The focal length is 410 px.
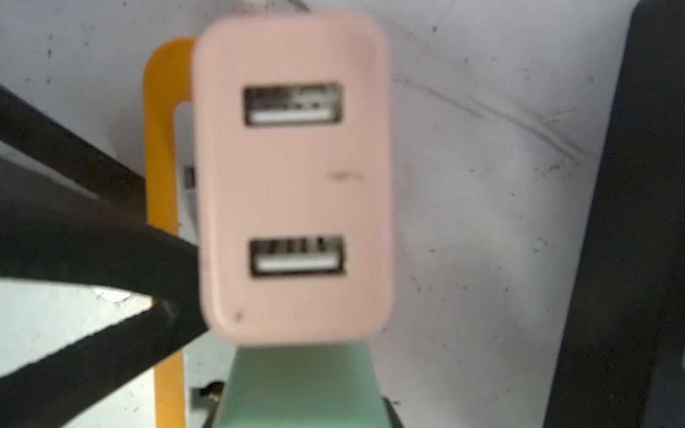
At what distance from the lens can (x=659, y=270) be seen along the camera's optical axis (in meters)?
0.111

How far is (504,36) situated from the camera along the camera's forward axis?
0.130m

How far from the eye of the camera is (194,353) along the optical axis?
0.099 metres

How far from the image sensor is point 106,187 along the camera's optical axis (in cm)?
10.7

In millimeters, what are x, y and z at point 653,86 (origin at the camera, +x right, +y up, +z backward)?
(84, 33, -122)

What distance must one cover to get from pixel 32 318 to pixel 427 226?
0.414 ft

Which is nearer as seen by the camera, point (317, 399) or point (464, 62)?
point (317, 399)

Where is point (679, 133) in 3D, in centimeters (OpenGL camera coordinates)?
(8.2, 1.9, -11.2)

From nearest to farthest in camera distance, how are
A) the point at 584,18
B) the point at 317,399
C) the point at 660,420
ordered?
the point at 317,399, the point at 660,420, the point at 584,18

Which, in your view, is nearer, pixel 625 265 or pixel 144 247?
pixel 144 247

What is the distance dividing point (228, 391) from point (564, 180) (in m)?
0.117

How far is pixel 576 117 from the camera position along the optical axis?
0.135m

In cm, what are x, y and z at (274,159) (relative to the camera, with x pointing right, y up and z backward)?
(-0.9, 0.7, -5.2)

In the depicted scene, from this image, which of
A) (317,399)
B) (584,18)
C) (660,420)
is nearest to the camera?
(317,399)

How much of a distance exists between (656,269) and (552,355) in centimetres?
4.2

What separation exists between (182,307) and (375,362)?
7.1cm

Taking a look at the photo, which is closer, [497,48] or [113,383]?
[113,383]

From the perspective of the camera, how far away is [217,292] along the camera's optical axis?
0.173ft

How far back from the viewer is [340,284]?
0.177 ft

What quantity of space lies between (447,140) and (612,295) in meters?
0.059

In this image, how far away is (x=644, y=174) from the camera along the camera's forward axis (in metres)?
0.120

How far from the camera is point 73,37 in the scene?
0.116 metres

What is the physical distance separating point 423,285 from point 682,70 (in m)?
0.085
